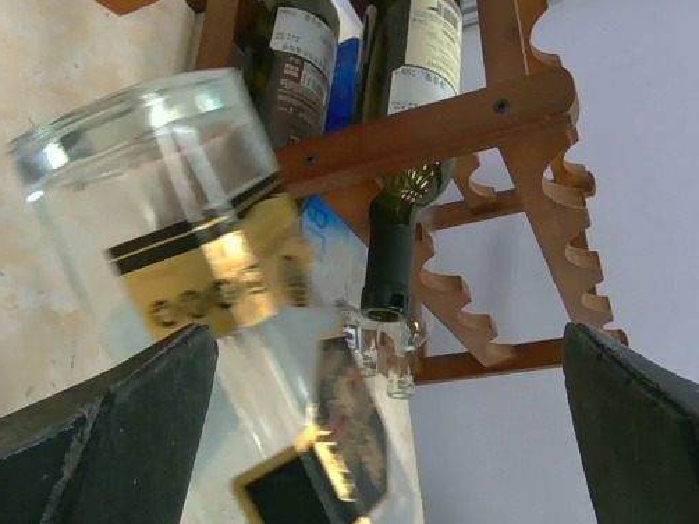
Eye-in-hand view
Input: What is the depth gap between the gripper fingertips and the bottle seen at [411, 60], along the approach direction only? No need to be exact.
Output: Approximately 0.28 m
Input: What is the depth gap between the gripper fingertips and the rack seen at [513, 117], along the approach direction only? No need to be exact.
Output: Approximately 0.17 m
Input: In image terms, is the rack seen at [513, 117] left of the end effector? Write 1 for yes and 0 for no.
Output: 0
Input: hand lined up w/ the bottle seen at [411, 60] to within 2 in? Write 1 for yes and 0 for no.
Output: 0
